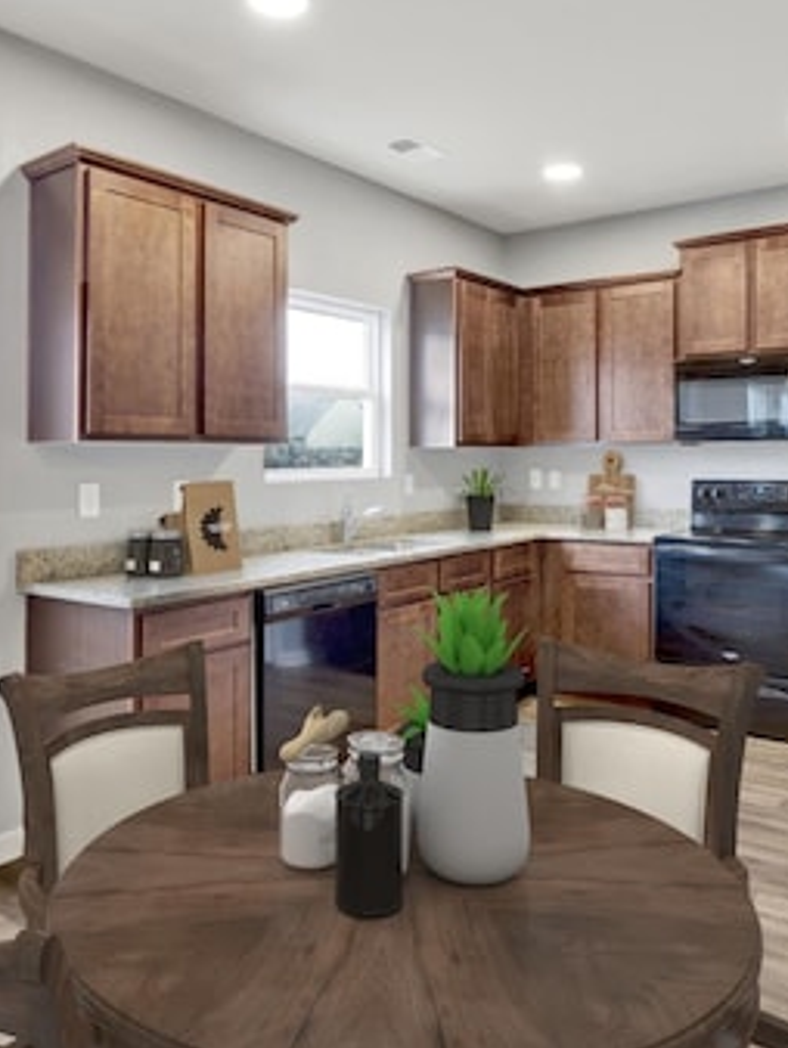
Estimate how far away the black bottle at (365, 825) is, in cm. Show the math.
Endpoints: (369, 751), (369, 919)
Physical span ≈ 21.6 cm
Span in pixels = 919 − 751 = 168 px
Focal length ≈ 900 px
Depth = focal length × physical span / span in pixels = 900 × 21.6 / 168 = 115.7 cm
